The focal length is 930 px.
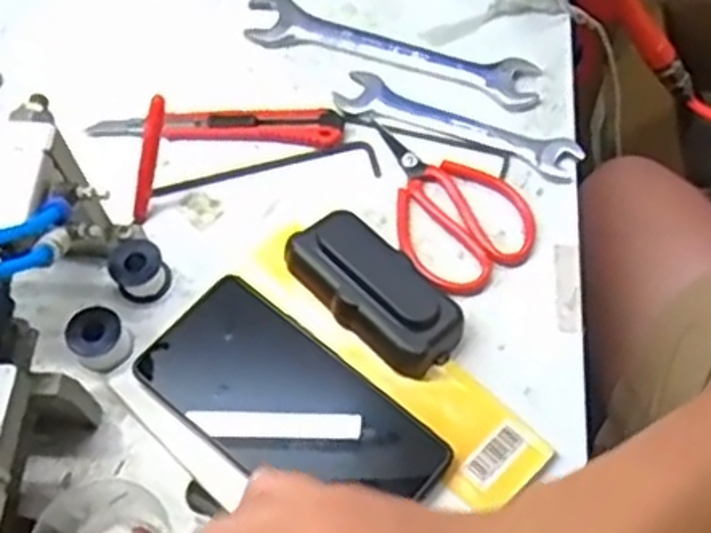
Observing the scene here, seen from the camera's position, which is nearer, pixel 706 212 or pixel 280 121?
pixel 280 121

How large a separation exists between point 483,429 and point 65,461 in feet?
0.728

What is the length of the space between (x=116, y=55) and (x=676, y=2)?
26.68 inches

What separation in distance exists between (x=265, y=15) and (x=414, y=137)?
13.8 cm

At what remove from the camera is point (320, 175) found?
57.6 centimetres

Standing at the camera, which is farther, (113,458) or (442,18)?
(442,18)

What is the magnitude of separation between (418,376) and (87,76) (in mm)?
297

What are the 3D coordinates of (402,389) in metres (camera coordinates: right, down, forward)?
(0.026, 0.067, 0.509)

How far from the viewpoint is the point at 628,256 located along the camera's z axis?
653 mm

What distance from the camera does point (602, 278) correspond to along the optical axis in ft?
2.136

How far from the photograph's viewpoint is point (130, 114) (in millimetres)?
608

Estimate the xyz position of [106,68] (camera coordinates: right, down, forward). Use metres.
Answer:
(-0.159, -0.127, 0.626)

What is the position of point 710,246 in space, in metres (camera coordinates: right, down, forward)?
(0.256, -0.015, 0.655)

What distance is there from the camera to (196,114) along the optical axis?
1.942 feet

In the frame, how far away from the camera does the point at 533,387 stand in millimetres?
506

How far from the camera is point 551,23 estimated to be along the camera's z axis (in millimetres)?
623

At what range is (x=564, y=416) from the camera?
0.497 m

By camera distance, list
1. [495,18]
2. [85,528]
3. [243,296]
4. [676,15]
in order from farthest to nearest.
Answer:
1. [676,15]
2. [495,18]
3. [243,296]
4. [85,528]

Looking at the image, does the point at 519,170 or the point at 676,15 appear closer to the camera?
the point at 519,170

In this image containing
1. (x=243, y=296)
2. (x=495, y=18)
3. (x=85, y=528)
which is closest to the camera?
(x=85, y=528)

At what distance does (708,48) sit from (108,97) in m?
0.750

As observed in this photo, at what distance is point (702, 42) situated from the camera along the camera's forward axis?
107.0cm

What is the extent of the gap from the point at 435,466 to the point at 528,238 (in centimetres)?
15.0
